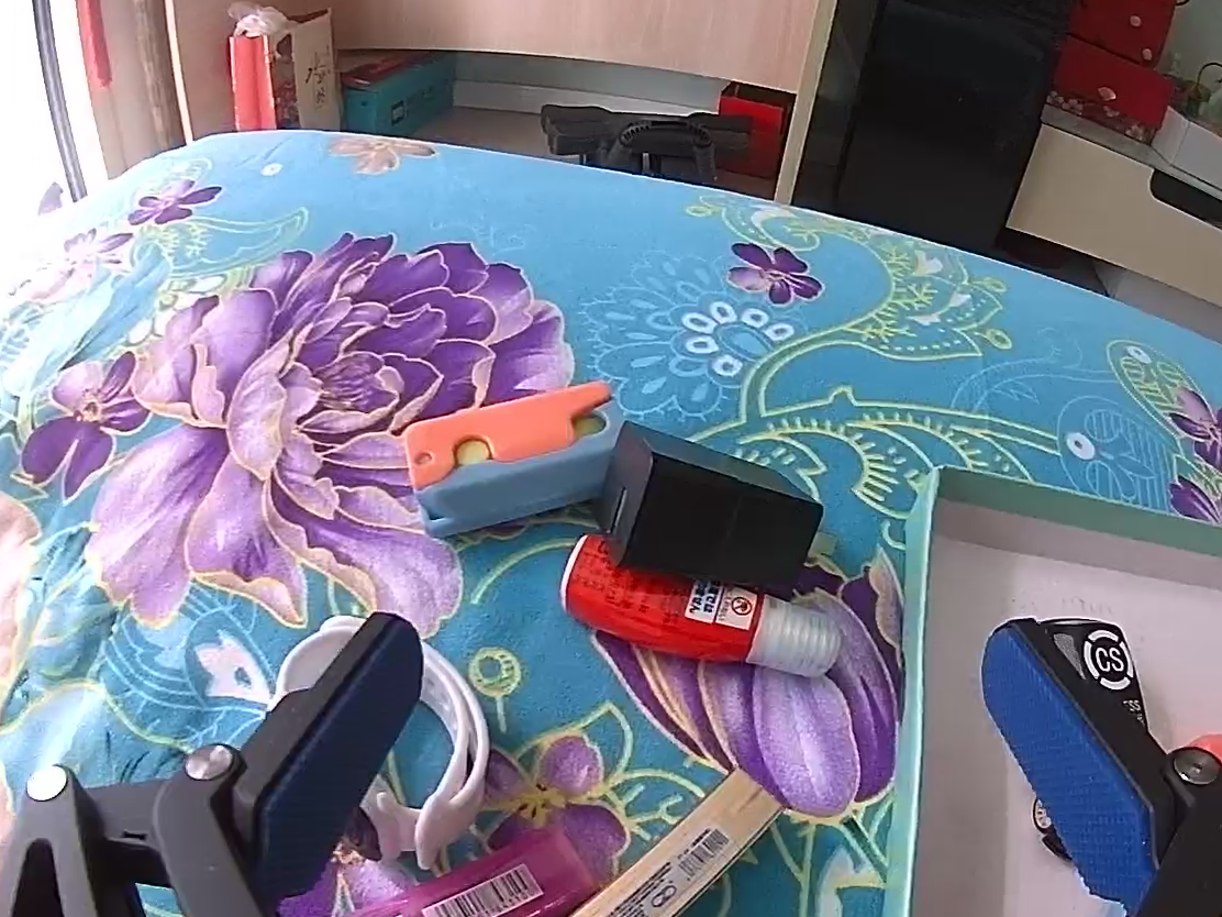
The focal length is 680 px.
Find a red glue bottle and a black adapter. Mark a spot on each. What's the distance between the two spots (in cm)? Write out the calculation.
Red glue bottle: at (686, 609), depth ≈ 17.0 cm
Black adapter: at (713, 516), depth ≈ 16.7 cm
Difference across the image ≈ 2.6 cm
Depth difference = 17.0 - 16.7 = 0.3 cm
Total distance = √(difference across the image² + depth difference²) = √(2.6² + 0.3²) = 2.6 cm
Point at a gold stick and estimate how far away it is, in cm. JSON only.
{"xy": [642, 901], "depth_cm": 11.3}
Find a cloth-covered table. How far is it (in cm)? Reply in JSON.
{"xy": [246, 362], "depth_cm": 22.8}
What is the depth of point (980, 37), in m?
0.944
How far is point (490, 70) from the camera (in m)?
1.488
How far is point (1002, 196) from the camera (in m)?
1.126
